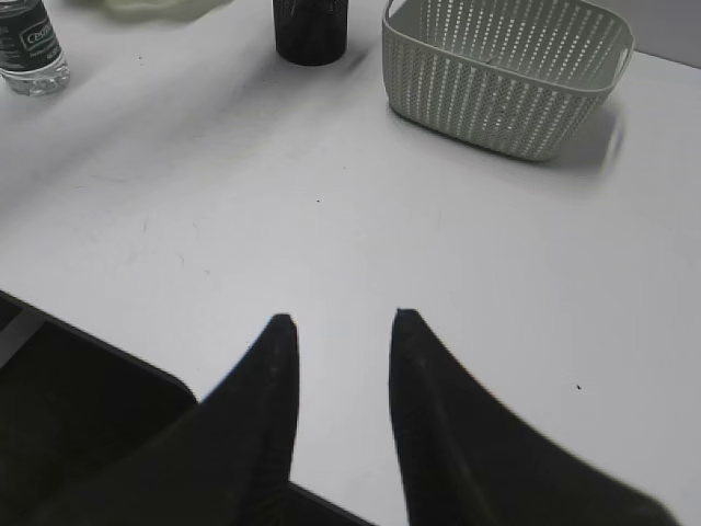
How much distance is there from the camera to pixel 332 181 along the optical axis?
45.9 centimetres

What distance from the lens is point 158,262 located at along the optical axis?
0.399 metres

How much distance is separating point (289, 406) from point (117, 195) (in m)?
0.386

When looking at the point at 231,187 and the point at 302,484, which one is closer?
the point at 302,484

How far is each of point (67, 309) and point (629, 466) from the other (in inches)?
14.75

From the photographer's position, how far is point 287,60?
56.4cm

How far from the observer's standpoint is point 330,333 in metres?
0.368

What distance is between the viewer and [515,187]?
1.526 feet

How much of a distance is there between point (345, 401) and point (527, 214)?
221 mm

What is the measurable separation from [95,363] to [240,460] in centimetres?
109.6

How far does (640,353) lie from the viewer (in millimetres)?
371

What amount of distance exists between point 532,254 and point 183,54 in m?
0.402

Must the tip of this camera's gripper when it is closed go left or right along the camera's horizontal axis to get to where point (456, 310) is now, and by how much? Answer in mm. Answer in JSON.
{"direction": "right", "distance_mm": 75}

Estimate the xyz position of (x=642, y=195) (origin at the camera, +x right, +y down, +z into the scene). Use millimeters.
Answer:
(249, -41, 466)

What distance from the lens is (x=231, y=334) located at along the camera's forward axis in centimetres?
36.5

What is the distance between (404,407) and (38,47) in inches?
20.27

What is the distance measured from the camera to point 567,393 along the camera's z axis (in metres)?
0.350

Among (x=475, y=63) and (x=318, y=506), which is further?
(x=475, y=63)

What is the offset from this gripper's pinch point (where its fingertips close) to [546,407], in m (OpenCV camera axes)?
(0.124, 0.079, 0.223)

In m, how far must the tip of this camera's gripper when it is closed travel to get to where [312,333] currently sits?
0.251

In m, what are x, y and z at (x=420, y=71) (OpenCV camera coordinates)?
(0.056, -0.145, 0.455)

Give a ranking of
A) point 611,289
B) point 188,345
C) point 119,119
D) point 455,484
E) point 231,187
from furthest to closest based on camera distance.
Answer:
point 119,119 > point 231,187 > point 611,289 > point 188,345 > point 455,484

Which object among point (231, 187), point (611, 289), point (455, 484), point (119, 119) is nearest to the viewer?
point (455, 484)

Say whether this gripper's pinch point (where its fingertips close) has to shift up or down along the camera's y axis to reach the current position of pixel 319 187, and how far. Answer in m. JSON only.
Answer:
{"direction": "up", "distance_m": 0.072}

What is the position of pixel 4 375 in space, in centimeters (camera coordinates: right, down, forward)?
(-65.6, 24.9, 102.1)

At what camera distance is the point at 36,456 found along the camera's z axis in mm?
934

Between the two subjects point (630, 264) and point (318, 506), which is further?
point (630, 264)
